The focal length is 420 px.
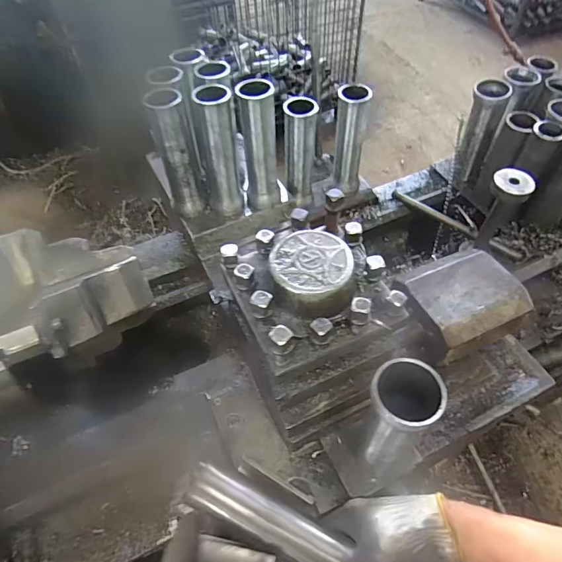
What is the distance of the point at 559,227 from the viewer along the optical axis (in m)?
0.722

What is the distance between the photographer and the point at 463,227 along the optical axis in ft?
2.460

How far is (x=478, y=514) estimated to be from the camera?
38.2cm

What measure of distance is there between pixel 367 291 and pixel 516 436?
1238 mm

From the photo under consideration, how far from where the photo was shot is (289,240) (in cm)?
43.5

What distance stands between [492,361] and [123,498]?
21.19 inches

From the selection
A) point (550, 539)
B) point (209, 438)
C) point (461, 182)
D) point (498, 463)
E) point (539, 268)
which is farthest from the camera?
point (498, 463)

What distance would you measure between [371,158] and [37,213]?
1.667 metres

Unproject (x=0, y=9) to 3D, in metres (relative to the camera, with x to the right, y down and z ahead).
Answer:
(-1.217, -1.177, 1.831)

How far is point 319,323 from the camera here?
0.393 metres

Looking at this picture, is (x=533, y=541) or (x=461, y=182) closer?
(x=533, y=541)

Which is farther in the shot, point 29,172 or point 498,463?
point 29,172

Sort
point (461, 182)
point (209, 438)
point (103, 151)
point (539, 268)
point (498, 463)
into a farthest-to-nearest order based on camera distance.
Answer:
point (103, 151) → point (498, 463) → point (461, 182) → point (539, 268) → point (209, 438)

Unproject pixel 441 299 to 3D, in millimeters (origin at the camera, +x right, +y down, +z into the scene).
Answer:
(202, 23, 530)

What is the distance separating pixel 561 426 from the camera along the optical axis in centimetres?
137.5

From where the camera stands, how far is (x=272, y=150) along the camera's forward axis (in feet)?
2.057

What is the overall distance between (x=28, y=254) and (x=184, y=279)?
265 mm

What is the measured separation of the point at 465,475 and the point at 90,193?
6.471 ft

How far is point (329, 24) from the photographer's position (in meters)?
2.066

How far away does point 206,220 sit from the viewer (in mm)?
696

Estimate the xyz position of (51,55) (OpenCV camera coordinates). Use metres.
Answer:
(-1.083, -1.064, 1.996)

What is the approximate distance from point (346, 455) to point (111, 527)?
330mm

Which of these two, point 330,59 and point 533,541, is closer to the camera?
point 533,541
